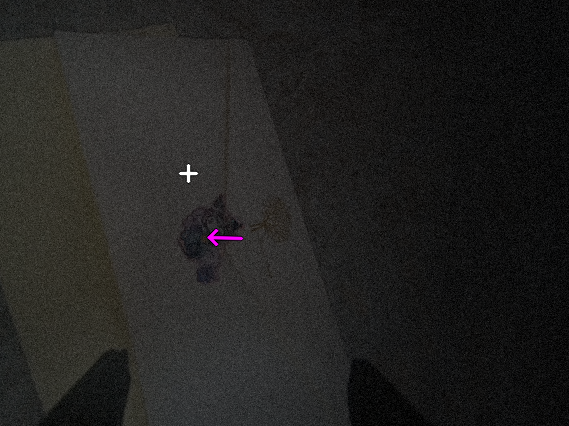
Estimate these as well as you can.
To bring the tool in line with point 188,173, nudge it left.
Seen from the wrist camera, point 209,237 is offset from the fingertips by 12 mm to the left.
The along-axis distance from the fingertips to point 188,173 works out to 95 mm.
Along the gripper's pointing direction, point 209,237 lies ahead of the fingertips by 79 mm.
